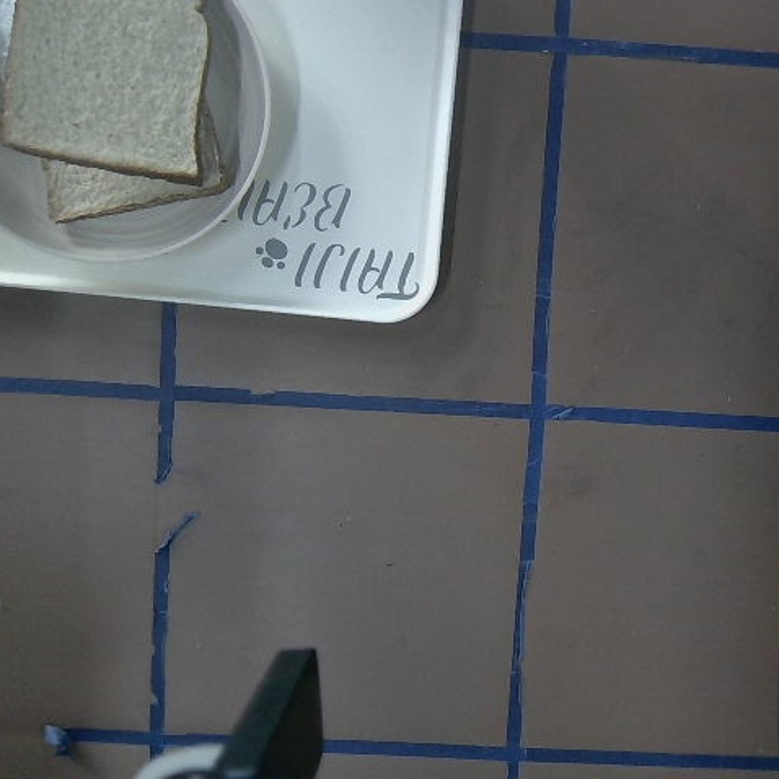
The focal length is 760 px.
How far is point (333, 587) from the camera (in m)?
0.510
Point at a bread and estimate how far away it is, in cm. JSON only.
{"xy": [103, 87], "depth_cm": 44.0}
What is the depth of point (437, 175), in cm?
48.5
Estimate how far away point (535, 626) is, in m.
0.517
